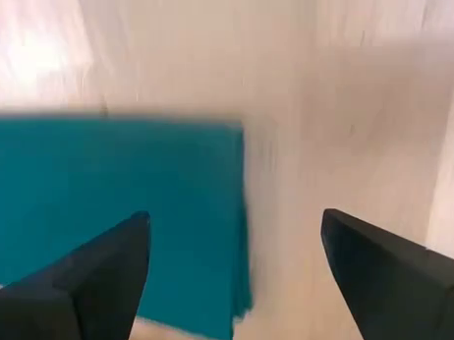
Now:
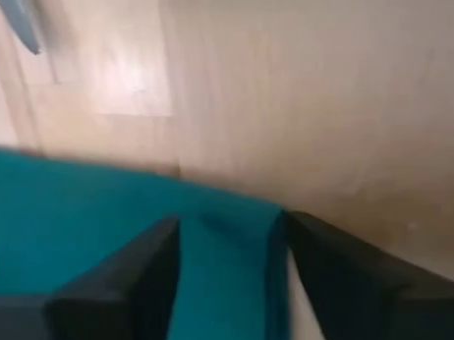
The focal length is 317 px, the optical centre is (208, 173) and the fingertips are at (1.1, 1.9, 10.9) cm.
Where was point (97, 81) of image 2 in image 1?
[15, 42]
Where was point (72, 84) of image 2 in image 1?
out of view
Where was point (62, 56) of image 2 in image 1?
out of view
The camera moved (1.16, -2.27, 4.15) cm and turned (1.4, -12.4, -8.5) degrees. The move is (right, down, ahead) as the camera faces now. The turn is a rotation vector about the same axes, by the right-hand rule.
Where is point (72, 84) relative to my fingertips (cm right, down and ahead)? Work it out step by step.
In image 1: out of view, so can't triangulate
Depth ≈ 14.2 cm
Right of the camera ≈ -6.2 cm
Down from the camera ≈ -4.1 cm
Offset = (right, down, depth) - fingertips = (-6.2, -4.1, 14.2) - (1.1, 1.9, 10.9) = (-7.3, -6.0, 3.3) cm
Between the fingers? no
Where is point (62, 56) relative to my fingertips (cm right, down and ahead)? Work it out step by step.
In image 1: out of view, so can't triangulate
Depth ≈ 13.9 cm
Right of the camera = (x - centre x) · depth / focal length = (62 - 208) · 13.9 / 317 = -6.4 cm
Down from the camera = (y - centre y) · depth / focal length = (56 - 173) · 13.9 / 317 = -5.1 cm
Offset = (right, down, depth) - fingertips = (-6.4, -5.1, 13.9) - (1.1, 1.9, 10.9) = (-7.5, -7.0, 3.0) cm
Between the fingers? no
